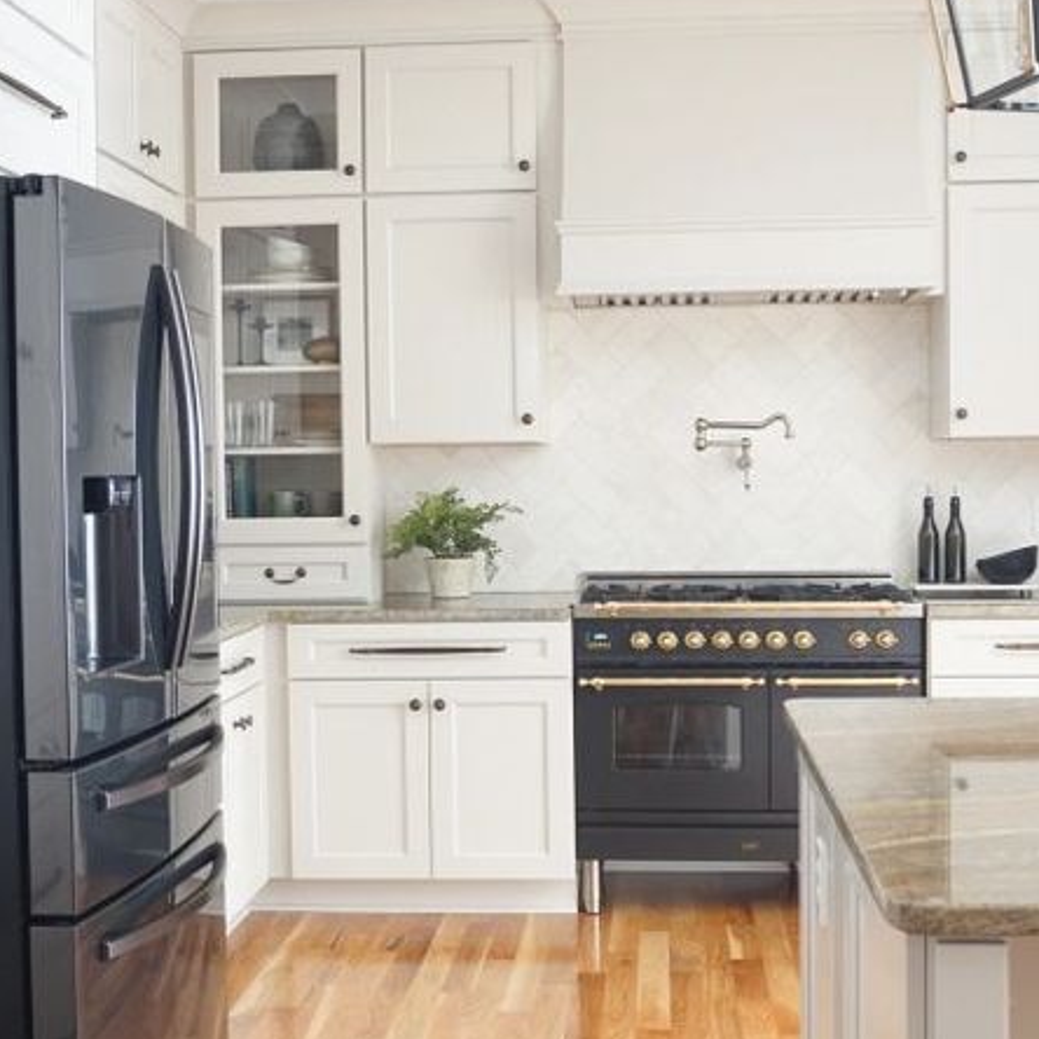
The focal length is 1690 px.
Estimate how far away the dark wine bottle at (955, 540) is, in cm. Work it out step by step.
Edge pixels: (953, 495), (955, 585)
Physical size ~ 26.3 cm
Apparent size = sqrt((955 - 953)**2 + (585 - 495)**2) = 90 px
Depth = focal length * physical size / apparent size = 1690 * 26.3 / 90 = 493.9 cm
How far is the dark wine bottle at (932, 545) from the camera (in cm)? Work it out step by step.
Edge pixels: (930, 494), (930, 586)
Physical size ~ 27.2 cm
Apparent size = 586 - 494 = 92 px
Depth = focal length * physical size / apparent size = 1690 * 27.2 / 92 = 499.7 cm
